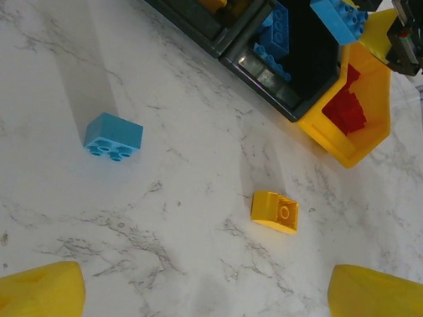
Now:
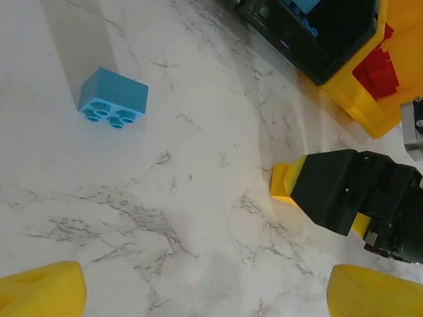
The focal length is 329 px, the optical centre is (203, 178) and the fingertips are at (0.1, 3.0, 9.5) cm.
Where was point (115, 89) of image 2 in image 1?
[115, 129]
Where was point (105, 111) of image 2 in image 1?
[107, 148]
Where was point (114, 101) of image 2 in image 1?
[114, 139]
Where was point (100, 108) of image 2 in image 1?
[102, 145]
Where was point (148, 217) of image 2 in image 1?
[142, 238]
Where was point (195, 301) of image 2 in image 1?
[183, 314]
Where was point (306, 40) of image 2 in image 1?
[281, 83]
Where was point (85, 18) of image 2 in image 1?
[90, 70]
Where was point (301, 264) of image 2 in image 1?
[281, 283]
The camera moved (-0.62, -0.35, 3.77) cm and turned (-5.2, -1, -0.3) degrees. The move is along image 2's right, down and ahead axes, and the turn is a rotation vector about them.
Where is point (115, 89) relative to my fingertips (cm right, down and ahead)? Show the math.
Same point in image 1: (115, 129)
Lens distortion: small
Without the rotation = (115, 129) rotated by (5.2, 1, 0.3) degrees = (120, 98)
Parallax in y = 98 − 89 = 9 px, too small to triangulate
Depth ≈ 18.8 cm
Right of the camera = (x − centre x) × depth ÷ focal length = (115 − 203) × 18.8 ÷ 329 = -5.0 cm
Down from the camera = (y − centre y) × depth ÷ focal length = (89 − 178) × 18.8 ÷ 329 = -5.1 cm
Offset = (right, down, depth) − fingertips = (-5.0, -5.1, 18.8) − (0.1, 3.0, 9.5) = (-5.1, -8.1, 9.3) cm
Would the fingertips close on that exact spot? no
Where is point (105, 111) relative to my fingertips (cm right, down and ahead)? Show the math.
Same point in image 1: (107, 148)
Lens distortion: small
Without the rotation = (107, 148) rotated by (5.2, 1, 0.3) degrees = (112, 117)
Parallax in x = 112 − 105 = 7 px, too small to triangulate
Depth ≈ 18.9 cm
Right of the camera = (x − centre x) × depth ÷ focal length = (105 − 203) × 18.9 ÷ 329 = -5.6 cm
Down from the camera = (y − centre y) × depth ÷ focal length = (111 − 178) × 18.9 ÷ 329 = -3.8 cm
Offset = (right, down, depth) − fingertips = (-5.6, -3.8, 18.9) − (0.1, 3.0, 9.5) = (-5.7, -6.8, 9.4) cm
Would the fingertips close on that exact spot? no
